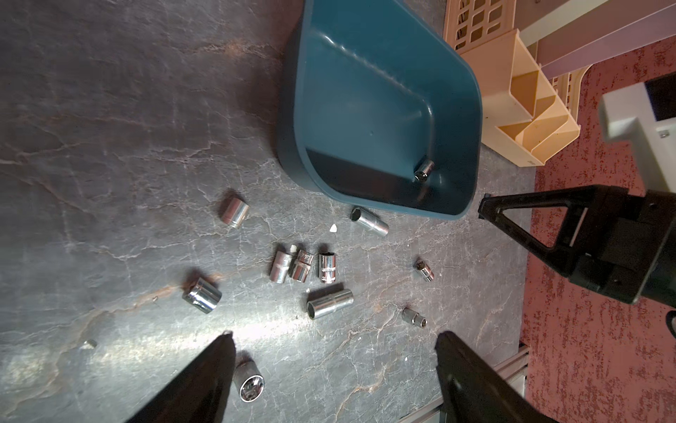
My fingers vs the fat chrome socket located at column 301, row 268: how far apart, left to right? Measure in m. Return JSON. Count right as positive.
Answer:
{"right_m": -0.030}
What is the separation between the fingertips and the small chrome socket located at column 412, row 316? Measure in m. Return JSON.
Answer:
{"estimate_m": 0.252}
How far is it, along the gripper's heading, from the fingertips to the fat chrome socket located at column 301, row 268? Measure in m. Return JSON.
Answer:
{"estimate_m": 0.107}
